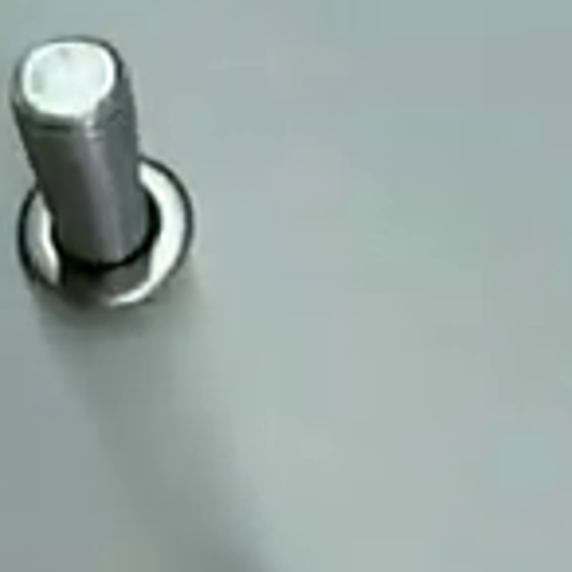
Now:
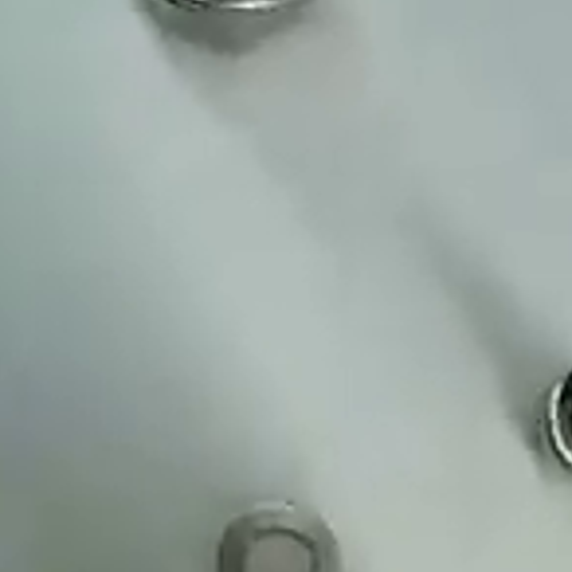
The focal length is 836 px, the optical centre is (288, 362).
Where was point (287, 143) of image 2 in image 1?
[117, 417]
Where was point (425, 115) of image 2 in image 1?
[241, 410]
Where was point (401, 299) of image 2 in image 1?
[179, 571]
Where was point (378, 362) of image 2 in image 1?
out of view
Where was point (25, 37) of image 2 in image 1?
out of view
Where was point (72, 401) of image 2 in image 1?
out of view
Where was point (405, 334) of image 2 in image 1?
out of view
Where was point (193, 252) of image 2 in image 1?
[22, 497]
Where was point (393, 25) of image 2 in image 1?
[237, 318]
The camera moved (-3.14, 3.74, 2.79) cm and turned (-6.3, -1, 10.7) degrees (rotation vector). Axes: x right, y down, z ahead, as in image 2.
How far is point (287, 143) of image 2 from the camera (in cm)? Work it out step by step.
Match in image 1: (117, 417)
Lens distortion: too large to triangulate
Depth by eye: about 14.3 cm
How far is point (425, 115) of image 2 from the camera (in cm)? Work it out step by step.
Match in image 1: (241, 410)
Lens distortion: too large to triangulate
Depth by eye: about 14.6 cm
